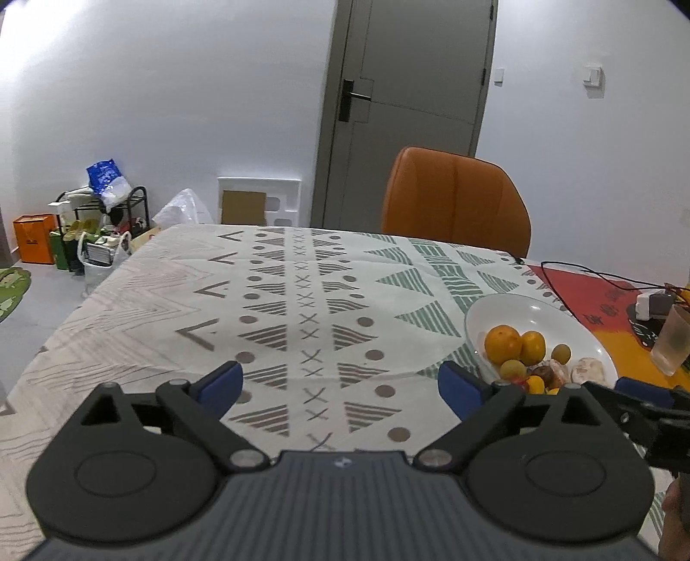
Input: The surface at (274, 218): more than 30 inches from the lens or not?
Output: Yes.
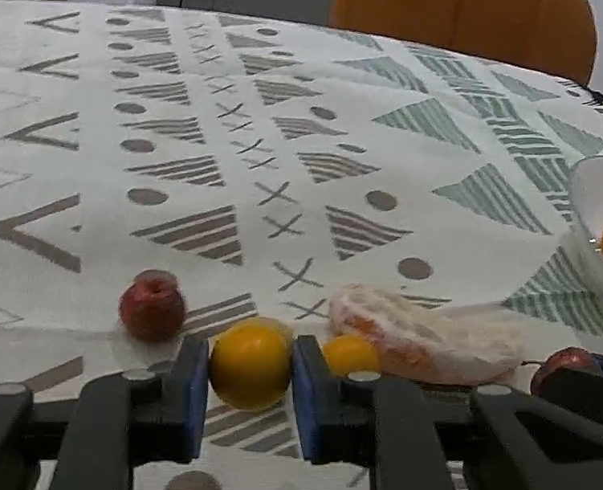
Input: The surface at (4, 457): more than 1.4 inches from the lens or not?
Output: Yes.
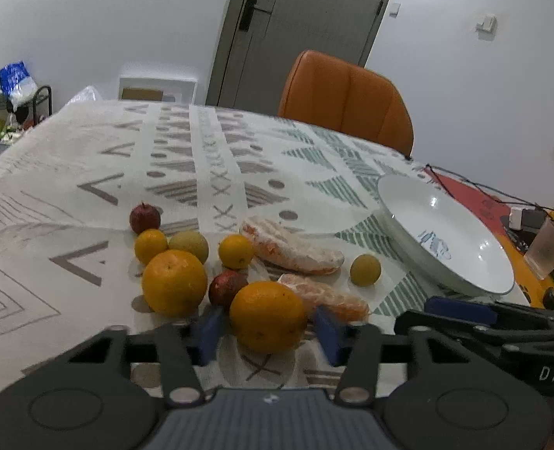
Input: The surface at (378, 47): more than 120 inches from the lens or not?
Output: No.
